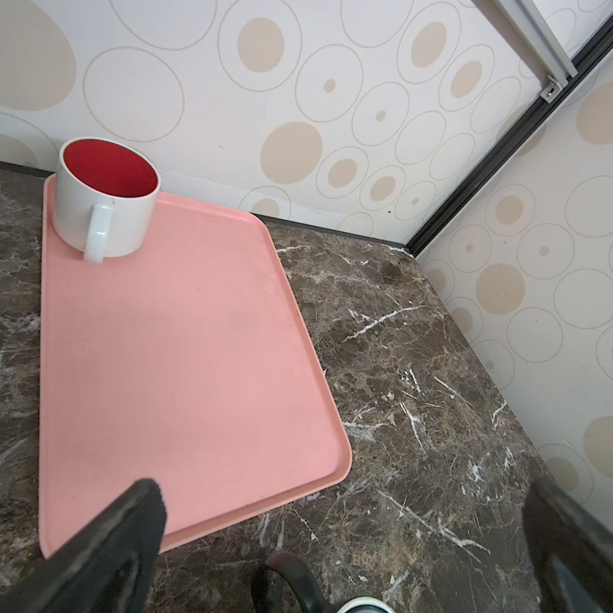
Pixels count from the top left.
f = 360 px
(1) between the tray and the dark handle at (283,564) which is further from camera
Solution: The farther one is the tray.
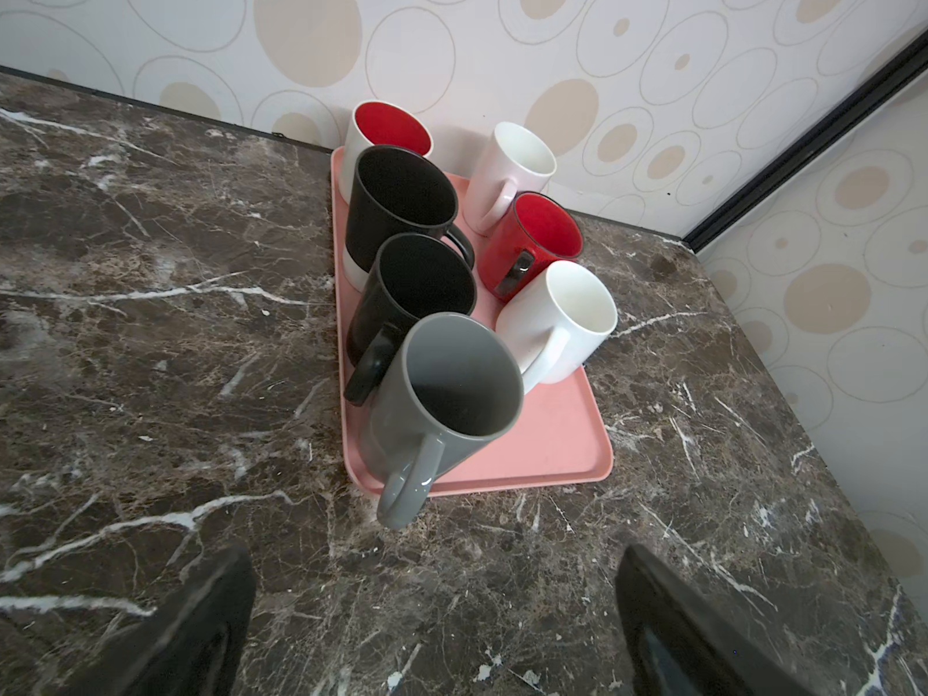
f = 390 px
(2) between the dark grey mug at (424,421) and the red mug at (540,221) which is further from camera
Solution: The farther one is the red mug.
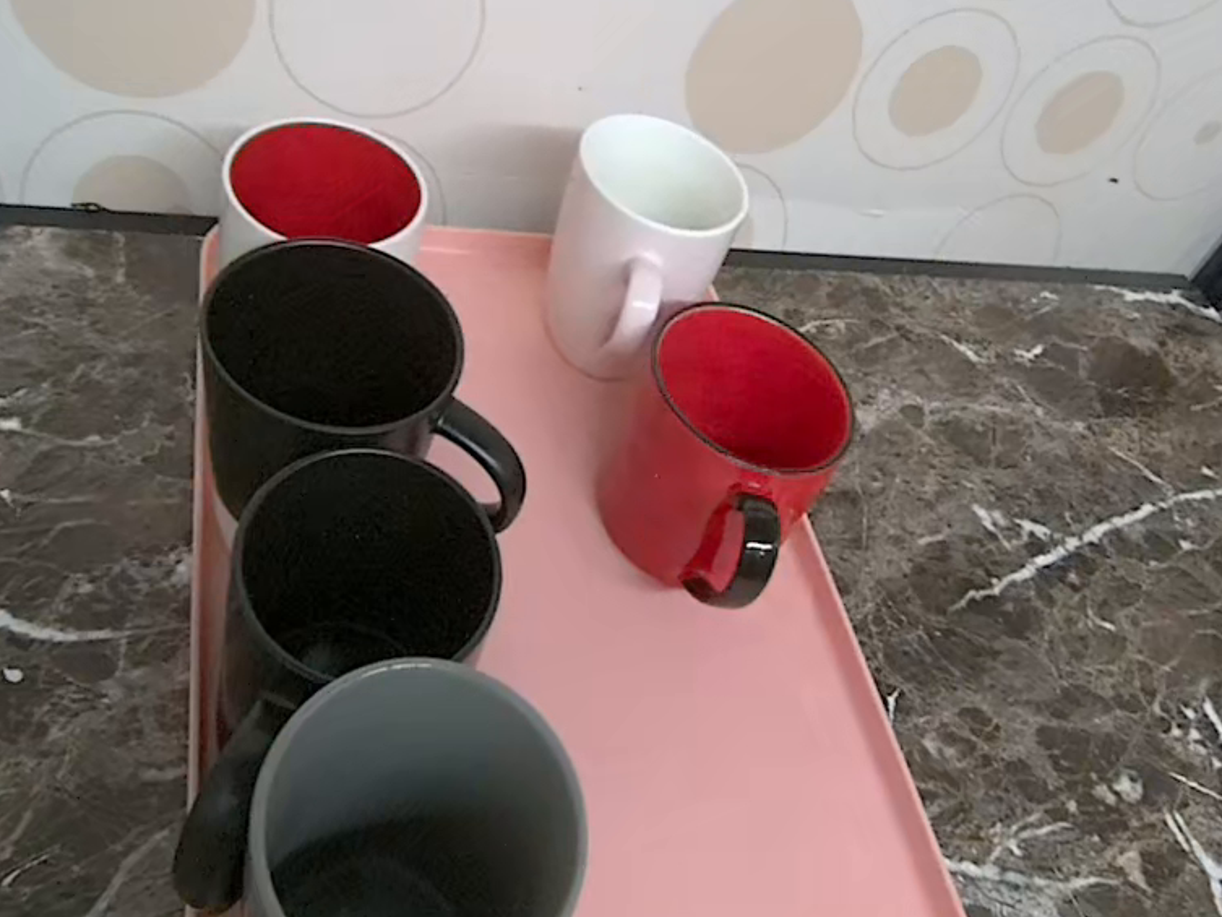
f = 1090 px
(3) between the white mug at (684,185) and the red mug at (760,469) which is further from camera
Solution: The farther one is the white mug.
